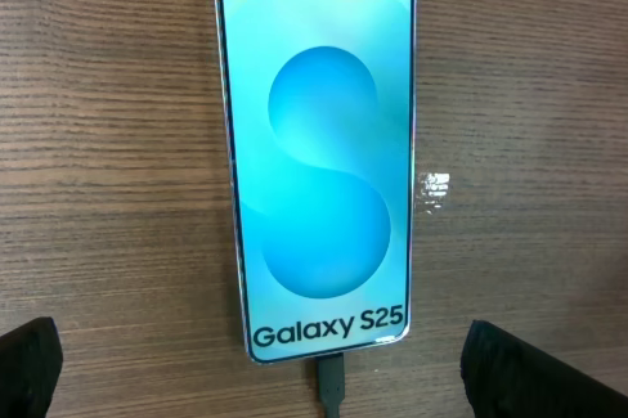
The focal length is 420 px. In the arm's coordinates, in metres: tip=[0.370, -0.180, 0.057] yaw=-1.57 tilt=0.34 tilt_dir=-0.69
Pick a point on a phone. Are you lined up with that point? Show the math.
Phone: pixel (314, 21)
Where the gripper would land: (227, 246)
Gap right in the picture ≈ 0.029 m
Gap up in the picture ≈ 0.081 m
Picture right, in the arm's axes = (cos(yaw), sin(yaw)) = (cos(-1.57), sin(-1.57)) = (0.001, -1.000)
Picture up, in the arm's axes = (-sin(yaw), cos(yaw)) = (1.000, 0.001)
Move = gap right × picture right + gap up × picture up = 0.029 × (0.001, -1.000) + 0.081 × (1.000, 0.001) = (0.081, -0.029) m
Goal = tip + move = (0.370, -0.180) + (0.081, -0.029) = (0.451, -0.209) m
Length of the move = √(0.081² + (-0.029)²) = 0.086 m
Lined up (within 0.02 m)? 0.086 ≥ 0.02, so no
